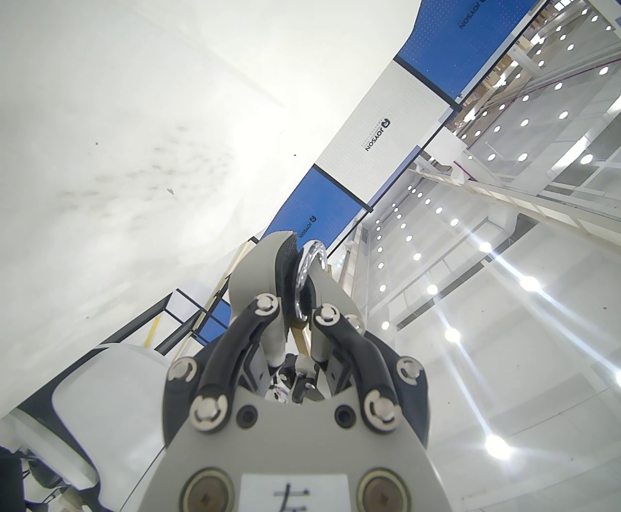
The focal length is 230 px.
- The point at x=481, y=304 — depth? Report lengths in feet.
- 14.9 feet.
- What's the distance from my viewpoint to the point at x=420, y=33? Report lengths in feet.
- 7.9 feet.
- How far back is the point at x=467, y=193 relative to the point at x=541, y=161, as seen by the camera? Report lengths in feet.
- 6.1 feet.
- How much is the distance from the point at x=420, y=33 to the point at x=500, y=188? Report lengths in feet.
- 11.6 feet.
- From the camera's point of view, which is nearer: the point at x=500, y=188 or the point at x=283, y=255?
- The point at x=283, y=255.
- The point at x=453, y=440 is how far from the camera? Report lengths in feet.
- 13.3 feet.
